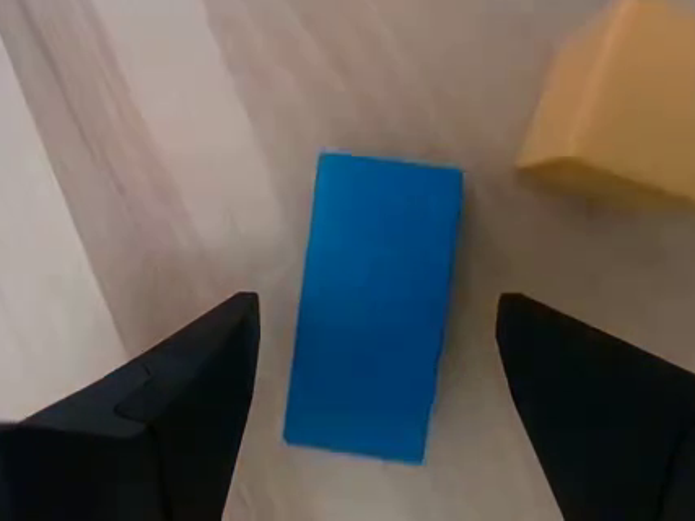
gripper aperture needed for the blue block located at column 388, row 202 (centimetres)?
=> 2.8 centimetres
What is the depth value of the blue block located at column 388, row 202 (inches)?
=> 4.0 inches
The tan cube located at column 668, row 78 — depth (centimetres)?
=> 8.5 centimetres
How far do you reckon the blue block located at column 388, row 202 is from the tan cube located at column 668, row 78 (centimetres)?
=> 5.1 centimetres
